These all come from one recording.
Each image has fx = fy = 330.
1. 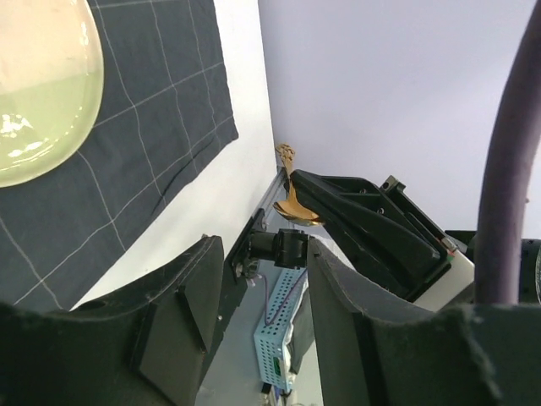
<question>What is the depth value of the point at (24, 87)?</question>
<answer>I'd estimate 9.9 in.</answer>
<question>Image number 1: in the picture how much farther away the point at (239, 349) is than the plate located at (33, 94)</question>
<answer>19.3 in behind.</answer>
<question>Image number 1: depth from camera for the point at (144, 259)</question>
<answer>About 16.3 in from the camera.</answer>
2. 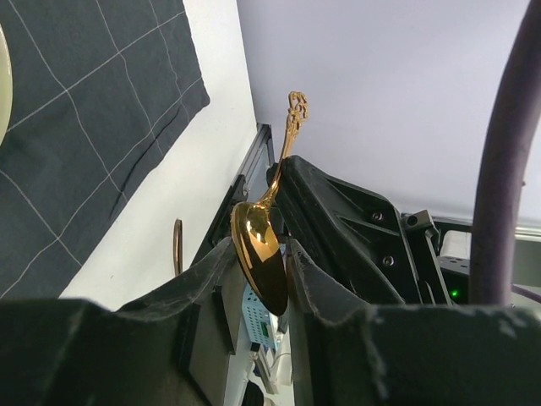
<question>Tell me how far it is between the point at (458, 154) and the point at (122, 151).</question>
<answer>I'd say 28.7 in.</answer>
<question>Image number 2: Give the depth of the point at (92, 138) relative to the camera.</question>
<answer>Around 12.7 in.</answer>
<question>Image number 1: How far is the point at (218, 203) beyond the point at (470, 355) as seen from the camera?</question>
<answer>Approximately 22.2 in.</answer>
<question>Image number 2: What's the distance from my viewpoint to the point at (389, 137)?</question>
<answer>Around 31.2 in.</answer>
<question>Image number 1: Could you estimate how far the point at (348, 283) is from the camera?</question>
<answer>The point at (348, 283) sits about 3.5 in away.</answer>
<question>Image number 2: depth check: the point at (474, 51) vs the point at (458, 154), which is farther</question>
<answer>Farther: the point at (458, 154)</answer>
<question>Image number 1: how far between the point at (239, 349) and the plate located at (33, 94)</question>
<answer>Looks like 25.7 in.</answer>
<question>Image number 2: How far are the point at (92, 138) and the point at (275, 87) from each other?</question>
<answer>Looks like 21.3 in.</answer>
